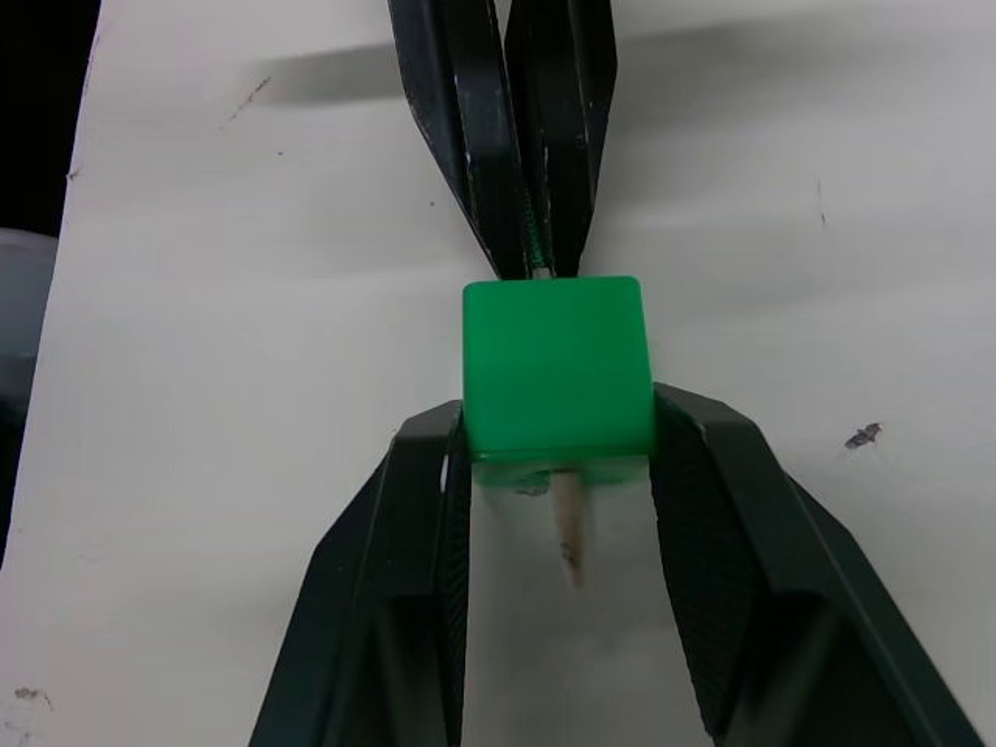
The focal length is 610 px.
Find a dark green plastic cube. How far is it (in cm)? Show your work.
Location: (556, 366)
Edges: (464, 379), (649, 371)
Size in the image = √((649 - 464)² + (379 - 371)²) = 185 px
Physical size ≈ 2.6 cm
Distance from the camera = focal length · physical size / size in the image = 610 · 2.6 / 185 = 8.6 cm
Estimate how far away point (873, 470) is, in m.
0.102
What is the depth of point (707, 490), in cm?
6.9
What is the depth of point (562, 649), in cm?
8.5
